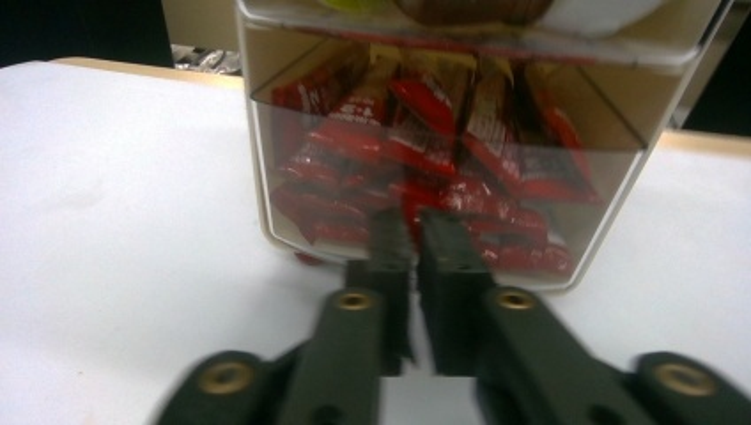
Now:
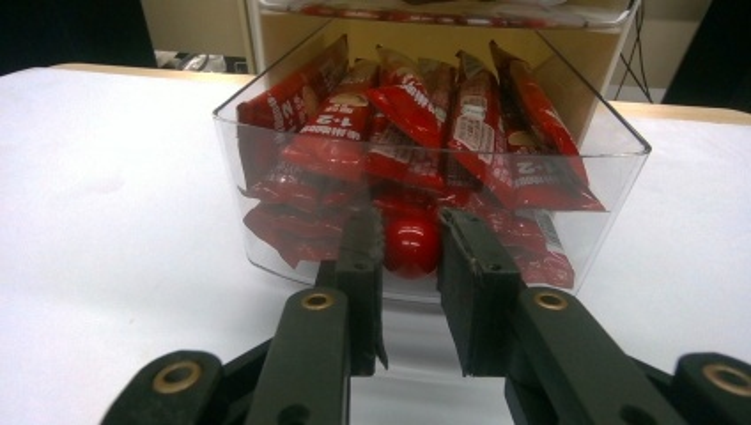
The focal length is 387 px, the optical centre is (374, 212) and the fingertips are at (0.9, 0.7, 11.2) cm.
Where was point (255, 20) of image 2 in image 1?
[240, 31]
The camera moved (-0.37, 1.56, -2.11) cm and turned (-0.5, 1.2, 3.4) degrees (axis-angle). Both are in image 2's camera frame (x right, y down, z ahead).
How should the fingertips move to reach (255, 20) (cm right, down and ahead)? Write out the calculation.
In image 1: (240, 31)
Lens distortion: small
Without the rotation = (240, 31) rotated by (0.5, -1.2, -3.4) degrees = (220, 34)
Disparity in x = 220 - 255 = -35 px
Pixels from centre = 220 - 374 = -154 px
Depth = (focal length * move right - pixels from centre * move ahead) / disparity = (387 * (-0.37) - (-154) * (-2.11)) / (-35) = (-143.19 - 324.94) / (-35) = -468.13 / (-35) = 13.4 cm
Right of the camera = (x - centre x) * depth / focal length = (255 - 374) * 13.4 / 387 = -4.1 cm
Down from the camera = (y - centre y) * depth / focal length = (20 - 212) * 13.4 / 387 = -6.6 cm
Offset = (right, down, depth) - fingertips = (-4.1, -6.6, 13.4) - (0.9, 0.7, 11.2) = (-5.0, -7.3, 2.2) cm
Is that point where the fingertips would close? no
